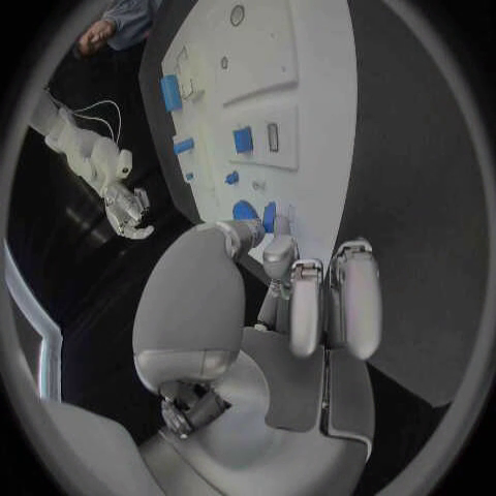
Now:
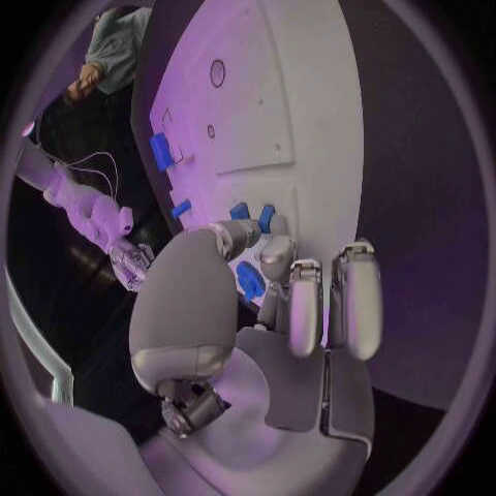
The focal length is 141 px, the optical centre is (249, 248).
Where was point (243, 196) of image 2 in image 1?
[247, 122]
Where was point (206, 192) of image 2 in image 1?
[210, 126]
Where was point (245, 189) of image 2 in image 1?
[250, 114]
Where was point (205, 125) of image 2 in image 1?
[219, 58]
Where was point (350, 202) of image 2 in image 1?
[348, 120]
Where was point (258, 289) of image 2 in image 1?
hidden
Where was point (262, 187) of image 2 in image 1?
[267, 109]
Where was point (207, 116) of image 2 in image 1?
[222, 50]
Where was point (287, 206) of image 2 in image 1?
[289, 125]
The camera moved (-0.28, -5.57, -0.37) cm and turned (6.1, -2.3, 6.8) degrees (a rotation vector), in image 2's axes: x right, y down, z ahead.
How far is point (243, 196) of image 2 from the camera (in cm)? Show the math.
Same point in image 1: (247, 122)
Lens distortion: too large to triangulate
Depth by eye ~ 15.6 cm
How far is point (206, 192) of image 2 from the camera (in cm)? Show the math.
Same point in image 1: (210, 126)
Lens distortion: too large to triangulate
Depth by eye ~ 20.5 cm
